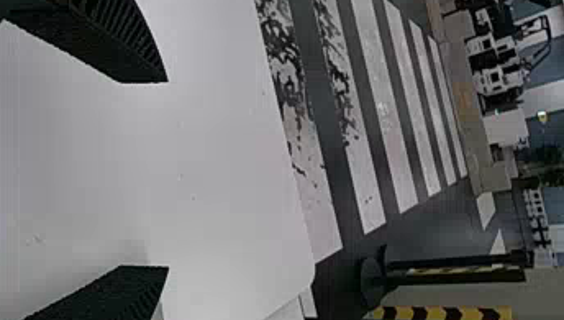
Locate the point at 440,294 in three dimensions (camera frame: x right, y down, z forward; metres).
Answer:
(1.087, 0.924, 2.364)

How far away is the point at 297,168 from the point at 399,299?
1275 millimetres

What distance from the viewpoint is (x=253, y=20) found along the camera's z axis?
0.60 m

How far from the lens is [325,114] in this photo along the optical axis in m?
2.32

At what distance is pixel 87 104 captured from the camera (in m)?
0.36

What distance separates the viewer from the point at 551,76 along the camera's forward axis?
40.708 ft

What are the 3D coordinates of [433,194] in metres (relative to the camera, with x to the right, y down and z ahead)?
(1.693, 0.386, 3.894)

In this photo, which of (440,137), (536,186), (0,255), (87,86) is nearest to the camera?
(0,255)

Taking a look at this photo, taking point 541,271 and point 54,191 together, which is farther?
point 541,271

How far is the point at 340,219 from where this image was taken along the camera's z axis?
218.6 cm

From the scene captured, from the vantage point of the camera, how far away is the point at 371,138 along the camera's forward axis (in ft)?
9.26

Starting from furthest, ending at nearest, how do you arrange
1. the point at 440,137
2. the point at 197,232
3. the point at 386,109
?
1. the point at 440,137
2. the point at 386,109
3. the point at 197,232

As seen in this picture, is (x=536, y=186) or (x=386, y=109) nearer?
(x=386, y=109)

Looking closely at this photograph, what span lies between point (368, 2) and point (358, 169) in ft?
6.16

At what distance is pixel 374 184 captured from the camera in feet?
8.85

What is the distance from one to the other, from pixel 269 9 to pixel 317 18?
1.885 ft

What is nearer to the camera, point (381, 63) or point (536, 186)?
point (381, 63)

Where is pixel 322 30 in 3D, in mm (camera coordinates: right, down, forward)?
(288, -919, 2550)

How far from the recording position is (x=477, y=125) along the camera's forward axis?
258.22 inches

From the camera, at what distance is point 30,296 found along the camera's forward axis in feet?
0.94

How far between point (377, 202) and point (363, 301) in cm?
78.3

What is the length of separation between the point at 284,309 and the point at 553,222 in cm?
1536.8

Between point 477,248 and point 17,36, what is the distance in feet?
19.50
